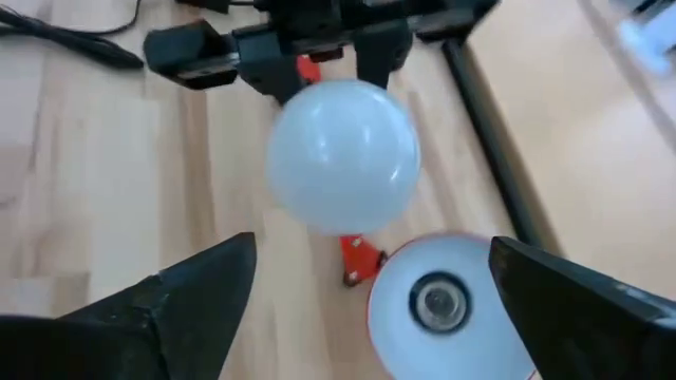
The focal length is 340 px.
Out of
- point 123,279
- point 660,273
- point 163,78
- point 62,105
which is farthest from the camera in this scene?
point 660,273

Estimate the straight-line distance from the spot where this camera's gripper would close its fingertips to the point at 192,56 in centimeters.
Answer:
14.6

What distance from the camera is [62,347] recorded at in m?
0.04

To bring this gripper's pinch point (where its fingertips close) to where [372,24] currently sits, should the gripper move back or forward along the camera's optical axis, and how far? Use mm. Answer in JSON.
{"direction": "forward", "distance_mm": 76}

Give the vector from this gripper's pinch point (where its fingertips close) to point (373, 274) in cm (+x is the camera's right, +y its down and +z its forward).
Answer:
(1.7, 6.1, 23.1)

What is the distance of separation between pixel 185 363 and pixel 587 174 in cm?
78.7

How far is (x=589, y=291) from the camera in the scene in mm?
69

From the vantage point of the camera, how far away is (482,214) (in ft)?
1.58

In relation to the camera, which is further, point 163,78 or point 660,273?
point 660,273

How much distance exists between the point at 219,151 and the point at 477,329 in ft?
0.96

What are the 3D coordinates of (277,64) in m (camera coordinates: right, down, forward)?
(-0.035, -0.067, 0.176)

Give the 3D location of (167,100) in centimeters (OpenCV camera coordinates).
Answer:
(-17.8, -9.4, 34.1)

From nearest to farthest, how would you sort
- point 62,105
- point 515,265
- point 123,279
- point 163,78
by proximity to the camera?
point 515,265
point 123,279
point 62,105
point 163,78

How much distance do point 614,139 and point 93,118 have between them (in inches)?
39.54

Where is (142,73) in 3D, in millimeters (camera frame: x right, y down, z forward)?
(-204, -122, 341)

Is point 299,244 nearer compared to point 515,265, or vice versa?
point 515,265

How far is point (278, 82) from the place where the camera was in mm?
183

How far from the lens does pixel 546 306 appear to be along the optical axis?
81 mm

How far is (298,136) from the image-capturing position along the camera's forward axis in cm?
14.0

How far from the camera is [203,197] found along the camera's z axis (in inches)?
12.42

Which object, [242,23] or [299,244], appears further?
[242,23]

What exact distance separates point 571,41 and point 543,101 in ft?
1.44

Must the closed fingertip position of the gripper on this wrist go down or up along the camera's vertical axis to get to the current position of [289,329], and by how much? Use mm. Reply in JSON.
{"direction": "down", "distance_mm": 100}

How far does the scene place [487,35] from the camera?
738mm

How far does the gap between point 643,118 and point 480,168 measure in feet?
2.70

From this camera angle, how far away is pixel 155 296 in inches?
2.56

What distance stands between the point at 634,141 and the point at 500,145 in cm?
56.9
